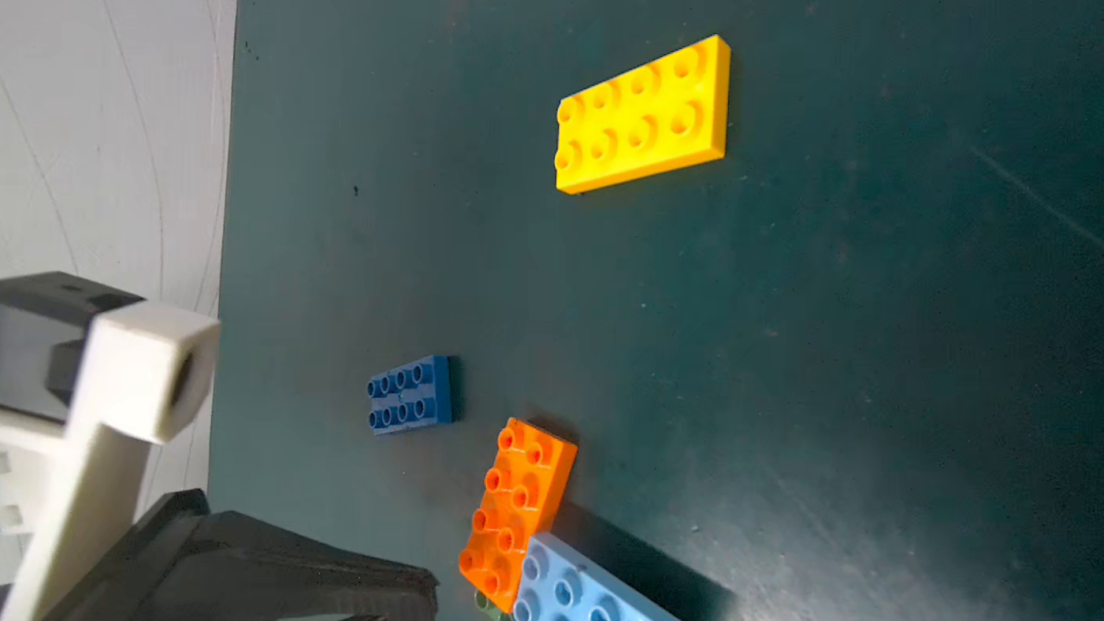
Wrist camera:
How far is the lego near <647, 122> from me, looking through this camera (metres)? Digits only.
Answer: 0.177
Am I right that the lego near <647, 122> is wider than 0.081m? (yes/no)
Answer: no
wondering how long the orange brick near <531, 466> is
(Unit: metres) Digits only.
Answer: 0.067
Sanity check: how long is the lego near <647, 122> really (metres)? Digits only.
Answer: 0.063
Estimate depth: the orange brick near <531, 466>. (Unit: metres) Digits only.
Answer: 0.204
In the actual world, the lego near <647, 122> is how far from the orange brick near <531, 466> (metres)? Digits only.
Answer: 0.120
